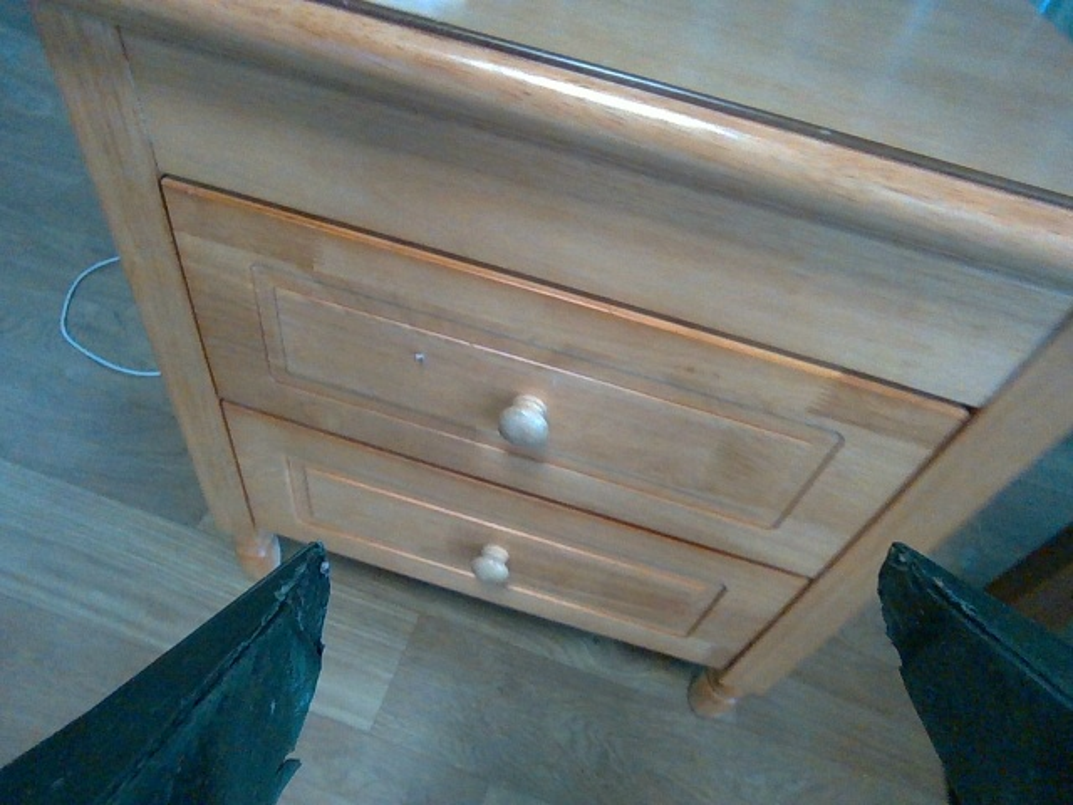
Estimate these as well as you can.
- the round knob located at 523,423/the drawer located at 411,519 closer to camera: The round knob.
